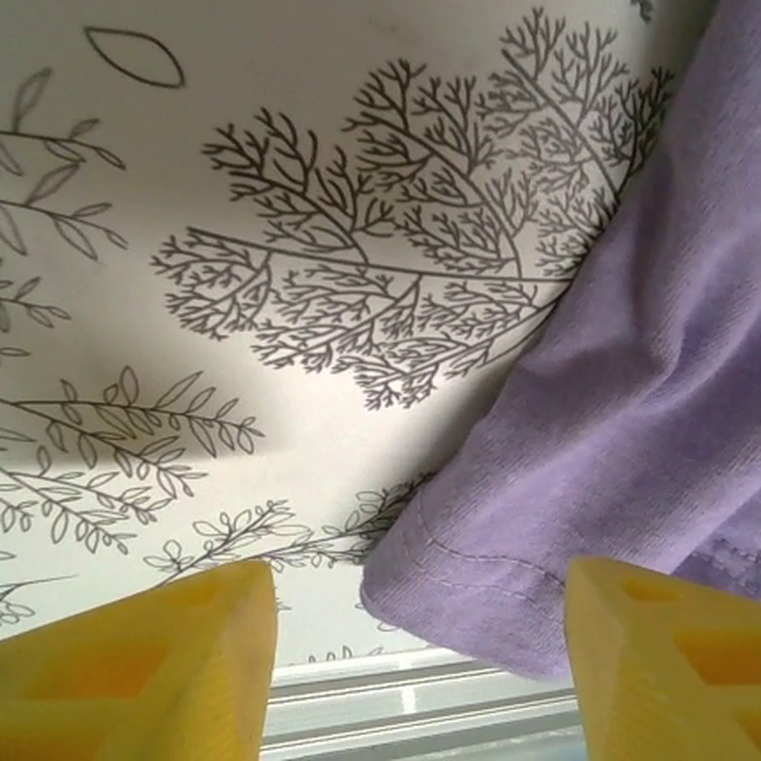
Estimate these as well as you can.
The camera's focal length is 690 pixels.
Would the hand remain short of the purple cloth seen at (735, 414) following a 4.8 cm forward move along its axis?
no
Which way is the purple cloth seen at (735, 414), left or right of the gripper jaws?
right
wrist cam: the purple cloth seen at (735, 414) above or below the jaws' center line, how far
1.1 cm up
